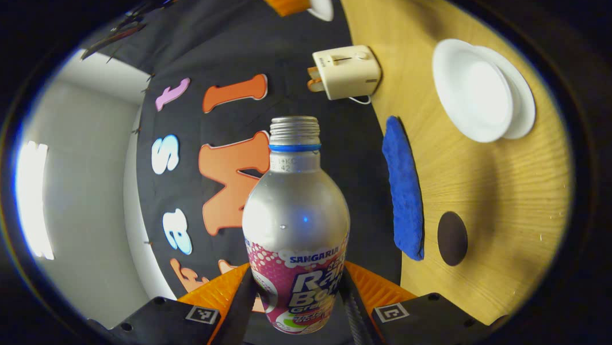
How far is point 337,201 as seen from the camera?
93 mm

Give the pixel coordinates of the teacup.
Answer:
(474, 90)

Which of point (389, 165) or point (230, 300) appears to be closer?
point (230, 300)

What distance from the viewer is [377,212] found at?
488 mm

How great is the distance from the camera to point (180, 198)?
66.5 centimetres

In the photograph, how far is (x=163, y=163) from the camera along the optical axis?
72.9 cm

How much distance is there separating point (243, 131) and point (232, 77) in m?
0.284

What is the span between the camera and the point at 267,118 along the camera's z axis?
0.619 m

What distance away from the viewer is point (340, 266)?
0.098 m

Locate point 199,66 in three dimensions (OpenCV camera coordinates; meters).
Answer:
(-0.477, -0.577, 0.614)

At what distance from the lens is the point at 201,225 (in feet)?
2.040

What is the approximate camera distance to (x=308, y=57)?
53.6 cm

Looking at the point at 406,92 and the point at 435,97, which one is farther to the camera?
the point at 406,92

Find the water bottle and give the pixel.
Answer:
(296, 228)

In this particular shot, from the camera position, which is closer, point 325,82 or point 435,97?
point 435,97

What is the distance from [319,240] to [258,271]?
4.7cm

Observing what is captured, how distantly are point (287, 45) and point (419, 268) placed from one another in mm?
868

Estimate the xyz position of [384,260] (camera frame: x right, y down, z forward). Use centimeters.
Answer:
(24.1, 29.0, 45.4)

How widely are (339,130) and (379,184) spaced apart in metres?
0.225
